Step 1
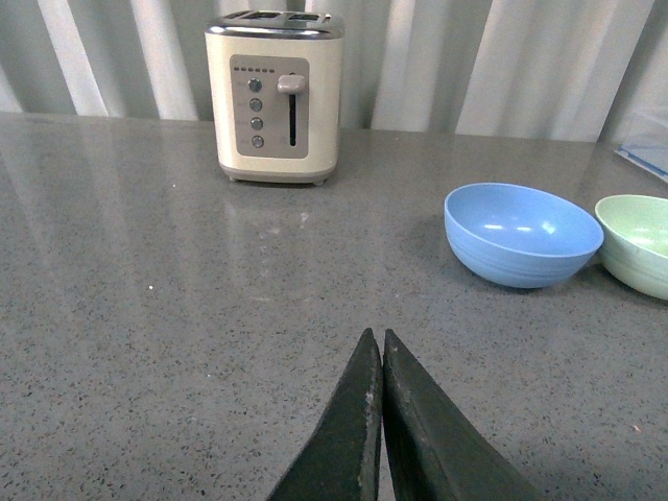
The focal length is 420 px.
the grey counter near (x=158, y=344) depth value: 297 mm
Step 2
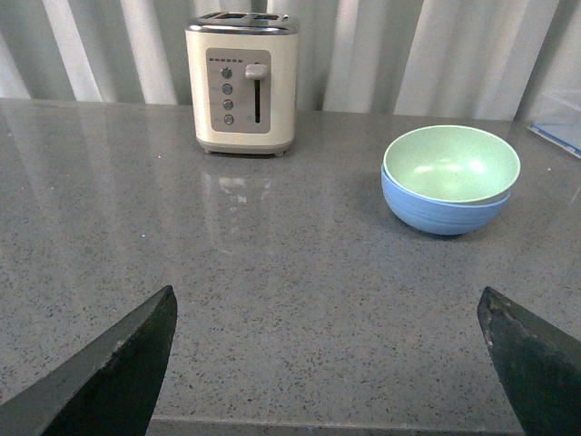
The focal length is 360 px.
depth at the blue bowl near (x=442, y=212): 346 mm
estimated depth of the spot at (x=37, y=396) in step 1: 257 mm
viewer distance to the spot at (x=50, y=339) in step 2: 265 mm
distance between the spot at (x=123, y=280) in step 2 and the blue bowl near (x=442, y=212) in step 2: 301 mm
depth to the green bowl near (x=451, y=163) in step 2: 435 mm
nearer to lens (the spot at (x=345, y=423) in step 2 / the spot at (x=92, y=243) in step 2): the spot at (x=345, y=423) in step 2
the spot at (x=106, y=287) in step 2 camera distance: 312 mm
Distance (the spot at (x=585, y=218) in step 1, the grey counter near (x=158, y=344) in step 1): 371 mm
